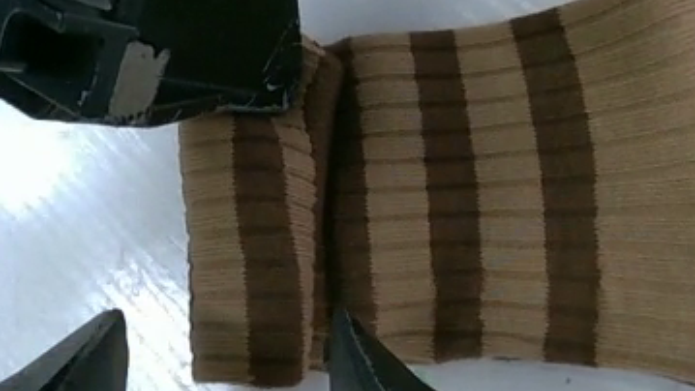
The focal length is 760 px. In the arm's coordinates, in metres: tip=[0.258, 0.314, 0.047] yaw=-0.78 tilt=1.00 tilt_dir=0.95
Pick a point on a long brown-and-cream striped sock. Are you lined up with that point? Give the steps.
Long brown-and-cream striped sock: pixel (599, 180)
Going straight down, the gripper lands at: (251, 332)
Offset right in the image ≈ 0.074 m
Offset up in the image ≈ 0.033 m
Image right, in the arm's axes = (cos(yaw), sin(yaw)) = (cos(-0.78), sin(-0.78)) = (0.711, -0.703)
Image up, in the arm's axes = (-sin(yaw), cos(yaw)) = (0.703, 0.711)
Move = offset right × image right + offset up × image up = 0.074 × (0.711, -0.703) + 0.033 × (0.703, 0.711) = (0.076, -0.029) m
Goal = tip + move = (0.258, 0.314) + (0.076, -0.029) = (0.334, 0.285) m
Length of the move = √(0.076² + (-0.029)²) = 0.081 m
Lined up (within 0.02 m)? 0.081 ≥ 0.02, so no
